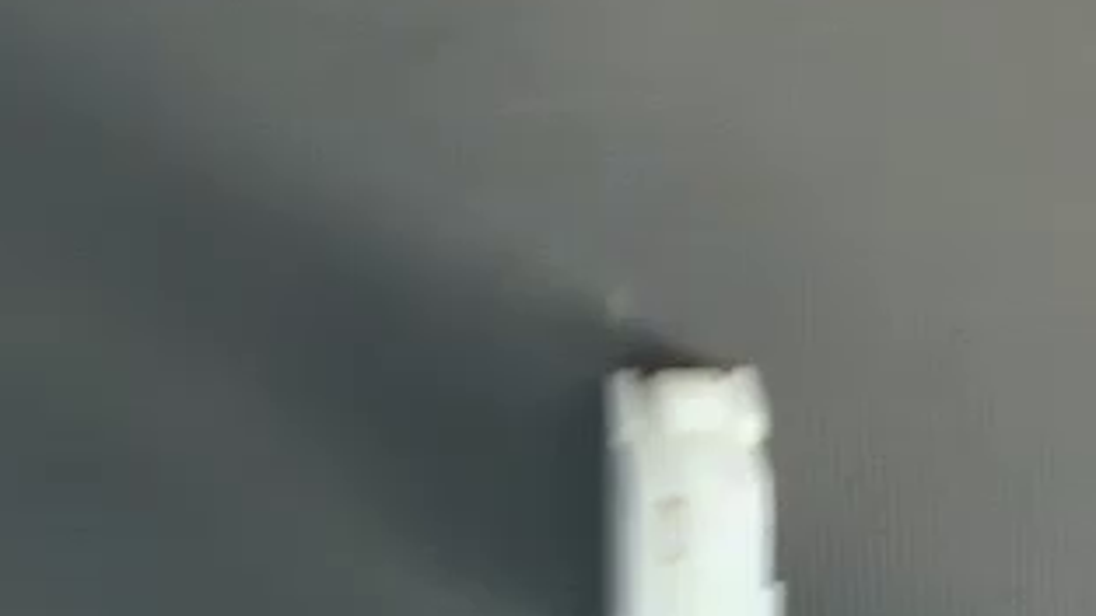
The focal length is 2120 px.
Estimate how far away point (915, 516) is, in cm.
17.9
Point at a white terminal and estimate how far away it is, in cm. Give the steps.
Position in the image: (695, 596)
Edges: (611, 574), (775, 574)
Apparent span = 775 - 611 = 164 px
Real span ~ 1.3 cm
Depth = focal length * real span / apparent span = 2120 * 1.3 / 164 = 16.8 cm
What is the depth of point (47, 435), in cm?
17.4
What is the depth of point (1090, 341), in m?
0.17
